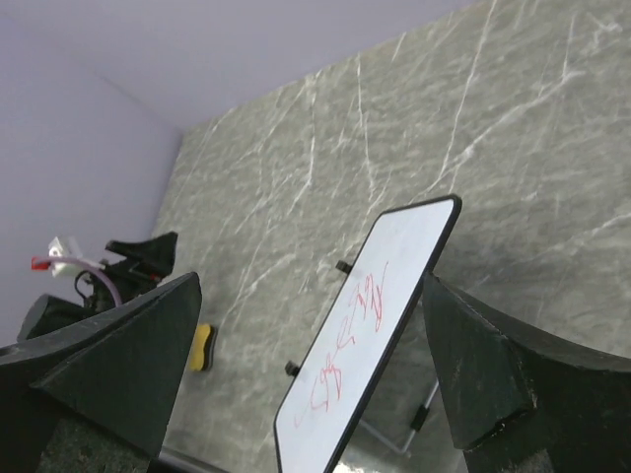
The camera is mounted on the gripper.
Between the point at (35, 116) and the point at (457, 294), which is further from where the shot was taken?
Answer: The point at (35, 116).
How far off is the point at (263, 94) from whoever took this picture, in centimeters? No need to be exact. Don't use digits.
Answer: Eighty-five centimetres.
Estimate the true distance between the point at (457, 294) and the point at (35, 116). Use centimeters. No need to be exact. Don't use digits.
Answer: Ninety-five centimetres.
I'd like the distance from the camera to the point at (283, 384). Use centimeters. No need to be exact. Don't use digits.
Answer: Fifty-three centimetres.
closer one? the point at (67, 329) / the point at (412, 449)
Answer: The point at (67, 329).
